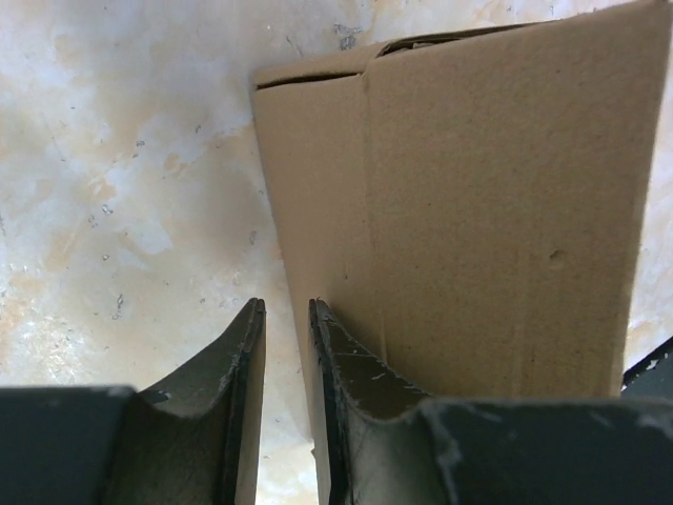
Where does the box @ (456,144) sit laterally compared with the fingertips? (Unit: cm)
Something like 3.0 cm right.
